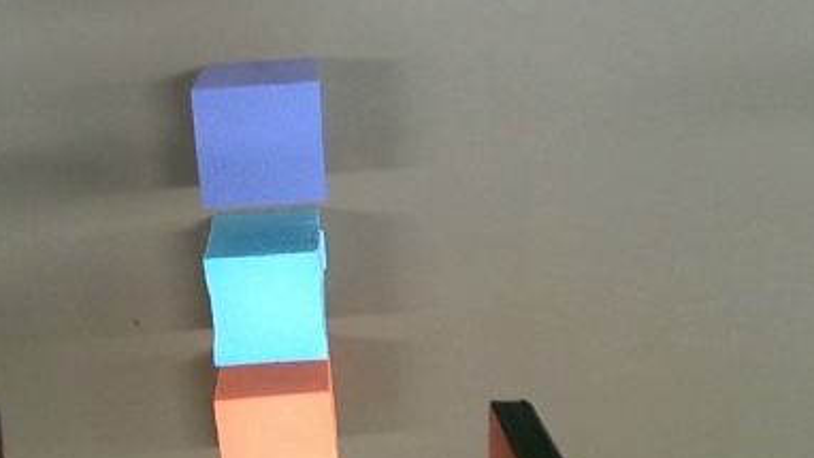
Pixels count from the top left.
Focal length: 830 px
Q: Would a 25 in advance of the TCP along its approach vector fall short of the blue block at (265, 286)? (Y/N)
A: N
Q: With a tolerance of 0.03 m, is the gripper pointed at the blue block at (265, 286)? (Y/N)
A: N
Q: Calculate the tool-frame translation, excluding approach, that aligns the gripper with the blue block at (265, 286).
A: 0.2 in left / 2.2 in down
